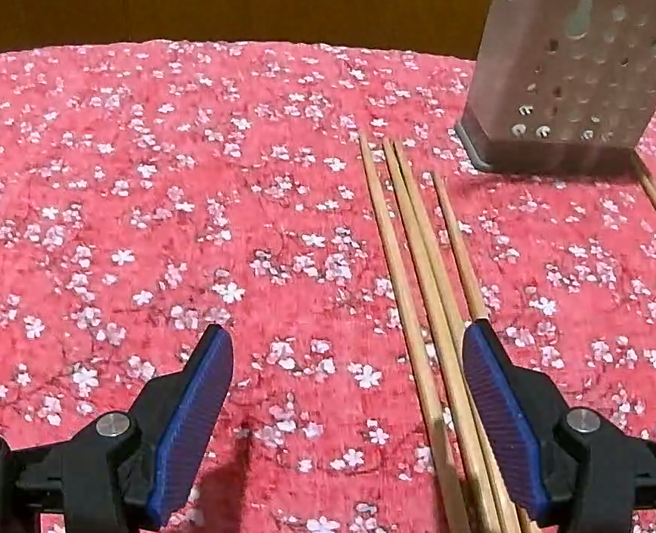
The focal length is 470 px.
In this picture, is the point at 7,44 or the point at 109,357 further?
the point at 7,44

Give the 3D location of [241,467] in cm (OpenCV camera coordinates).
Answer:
(-3.1, 7.2, 15.3)

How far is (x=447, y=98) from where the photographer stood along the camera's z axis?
324 millimetres

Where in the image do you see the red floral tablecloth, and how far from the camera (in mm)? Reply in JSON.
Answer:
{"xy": [86, 251], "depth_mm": 207}

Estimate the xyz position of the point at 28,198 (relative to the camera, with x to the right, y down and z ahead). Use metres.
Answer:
(-0.172, -0.034, 0.226)

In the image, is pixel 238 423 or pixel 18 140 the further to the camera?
pixel 18 140

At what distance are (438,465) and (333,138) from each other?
0.20 metres

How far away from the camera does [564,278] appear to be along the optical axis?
0.718 feet

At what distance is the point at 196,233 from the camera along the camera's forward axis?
22.1 centimetres

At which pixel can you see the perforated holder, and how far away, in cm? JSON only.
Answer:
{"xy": [581, 77], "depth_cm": 22.2}

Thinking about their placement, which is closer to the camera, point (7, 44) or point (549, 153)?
point (549, 153)

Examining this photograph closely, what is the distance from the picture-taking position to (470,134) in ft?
0.93

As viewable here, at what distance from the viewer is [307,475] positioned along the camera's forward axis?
15.3 centimetres

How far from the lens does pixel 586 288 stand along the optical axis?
0.706ft

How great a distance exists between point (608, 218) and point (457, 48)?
51.42 inches

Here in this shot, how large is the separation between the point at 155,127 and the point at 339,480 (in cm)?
23.4

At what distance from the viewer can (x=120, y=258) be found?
0.679 feet

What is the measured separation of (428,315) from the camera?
20.1cm

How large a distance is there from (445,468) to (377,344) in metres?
0.06
